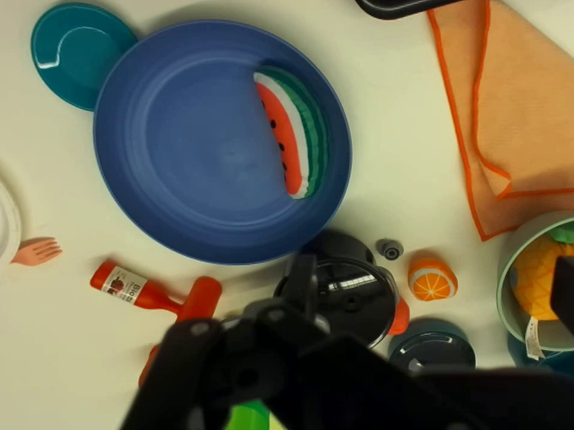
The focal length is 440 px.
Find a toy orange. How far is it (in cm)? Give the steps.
Location: (431, 276)
Edges: (408, 279), (457, 279)
Apparent span = 457 - 408 = 49 px
Physical span: about 5.7 cm
Depth = focal length * physical span / apparent span = 440 * 5.7 / 49 = 51.2 cm
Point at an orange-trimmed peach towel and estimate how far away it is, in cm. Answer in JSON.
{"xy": [562, 151], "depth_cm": 48.3}
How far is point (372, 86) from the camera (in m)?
0.448
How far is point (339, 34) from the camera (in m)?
0.425
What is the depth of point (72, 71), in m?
0.417
